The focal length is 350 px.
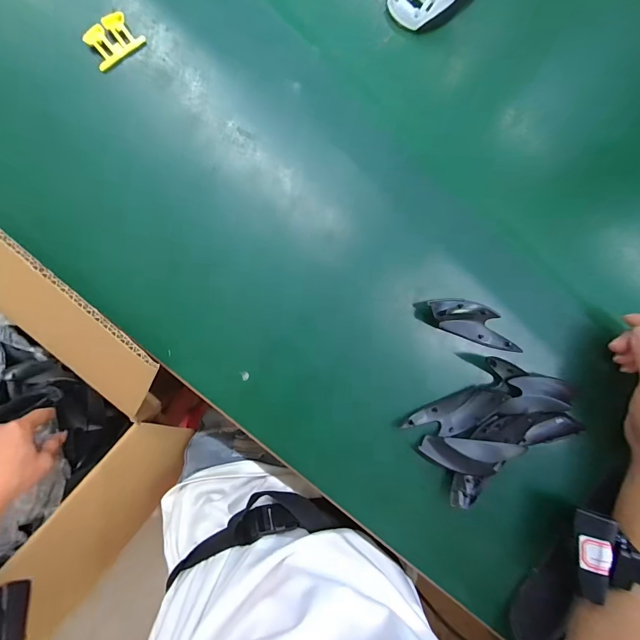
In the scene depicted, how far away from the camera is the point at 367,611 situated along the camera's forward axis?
11.05 inches

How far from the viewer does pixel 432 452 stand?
0.314 meters

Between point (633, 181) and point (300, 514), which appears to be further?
point (633, 181)

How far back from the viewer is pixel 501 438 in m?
0.322

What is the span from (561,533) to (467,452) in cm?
11.6

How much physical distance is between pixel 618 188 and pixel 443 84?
0.473 metres

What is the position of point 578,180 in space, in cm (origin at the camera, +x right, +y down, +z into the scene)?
(65.9, -35.5, 87.9)

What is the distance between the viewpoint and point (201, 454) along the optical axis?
17.80 inches

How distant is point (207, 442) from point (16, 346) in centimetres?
28.6

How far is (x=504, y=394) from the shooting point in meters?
0.322

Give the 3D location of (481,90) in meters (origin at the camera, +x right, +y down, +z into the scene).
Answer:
(0.382, -0.543, 0.815)

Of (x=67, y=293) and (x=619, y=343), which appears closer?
(x=67, y=293)

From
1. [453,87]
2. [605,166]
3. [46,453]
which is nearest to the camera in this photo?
[46,453]

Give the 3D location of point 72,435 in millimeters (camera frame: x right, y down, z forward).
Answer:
(-333, 156, 465)

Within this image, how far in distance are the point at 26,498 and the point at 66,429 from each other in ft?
0.281

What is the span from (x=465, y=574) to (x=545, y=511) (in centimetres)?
9.7

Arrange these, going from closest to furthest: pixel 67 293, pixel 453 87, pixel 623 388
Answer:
pixel 67 293 → pixel 623 388 → pixel 453 87

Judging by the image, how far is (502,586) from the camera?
0.335 meters

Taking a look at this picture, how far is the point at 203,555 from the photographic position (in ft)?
1.155

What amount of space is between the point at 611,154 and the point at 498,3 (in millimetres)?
394

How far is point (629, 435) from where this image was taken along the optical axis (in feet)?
1.097

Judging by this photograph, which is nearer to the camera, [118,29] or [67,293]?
[67,293]

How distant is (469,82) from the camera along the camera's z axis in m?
0.833
